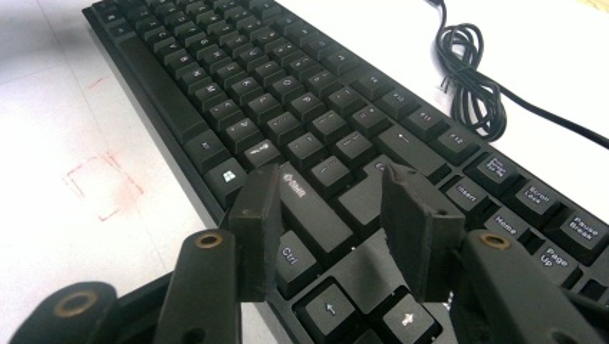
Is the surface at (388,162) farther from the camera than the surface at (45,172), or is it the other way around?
The surface at (45,172).
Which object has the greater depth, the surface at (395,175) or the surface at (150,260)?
The surface at (150,260).
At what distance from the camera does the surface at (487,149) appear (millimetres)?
Roughly 150 mm.
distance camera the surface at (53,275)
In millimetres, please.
Roughly 137 mm.
